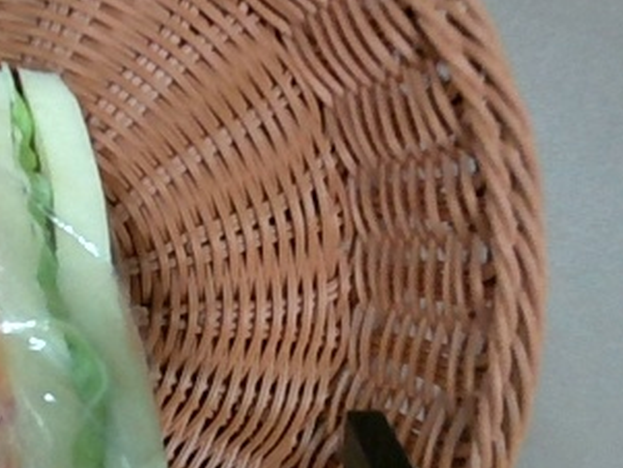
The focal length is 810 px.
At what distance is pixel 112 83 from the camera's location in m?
0.210

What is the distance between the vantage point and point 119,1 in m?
0.203

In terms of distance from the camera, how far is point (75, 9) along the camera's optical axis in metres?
0.201

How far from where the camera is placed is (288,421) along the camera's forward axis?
0.244 metres

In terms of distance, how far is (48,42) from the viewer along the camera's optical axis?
202 mm

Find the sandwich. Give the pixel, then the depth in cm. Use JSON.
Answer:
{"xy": [13, 373], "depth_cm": 15.3}

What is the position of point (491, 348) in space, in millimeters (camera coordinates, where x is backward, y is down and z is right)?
(-208, 28, 44)

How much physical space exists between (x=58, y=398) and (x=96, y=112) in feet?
0.281

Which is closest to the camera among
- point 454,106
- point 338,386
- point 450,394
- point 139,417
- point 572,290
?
point 139,417

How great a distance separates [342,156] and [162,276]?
0.061 metres

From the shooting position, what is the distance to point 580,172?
0.866 ft

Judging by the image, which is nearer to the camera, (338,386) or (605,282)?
(338,386)

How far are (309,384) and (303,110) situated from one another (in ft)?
0.265

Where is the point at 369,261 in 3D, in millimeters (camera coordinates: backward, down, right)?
(-234, 8, 16)

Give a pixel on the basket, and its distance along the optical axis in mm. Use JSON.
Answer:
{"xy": [284, 21], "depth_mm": 211}

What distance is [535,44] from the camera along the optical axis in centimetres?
24.9

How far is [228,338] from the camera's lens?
0.233 metres

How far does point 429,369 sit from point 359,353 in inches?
0.97

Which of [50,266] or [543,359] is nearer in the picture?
[50,266]
